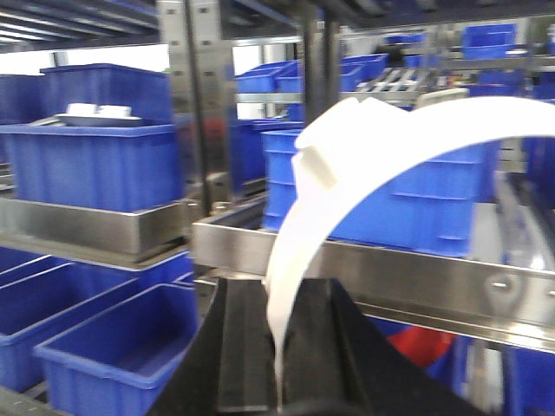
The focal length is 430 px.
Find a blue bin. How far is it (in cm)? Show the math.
Position in the image: (102, 168)
Edges: (91, 127), (91, 207)
Size in the image = 207 − 127 = 80 px
Actual size ≈ 15.3 cm
Distance = focal length × actual size / size in the image = 430 × 15.3 / 80 = 82.2 cm
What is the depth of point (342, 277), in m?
0.630
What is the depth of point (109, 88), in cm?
99.2
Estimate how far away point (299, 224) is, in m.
0.101
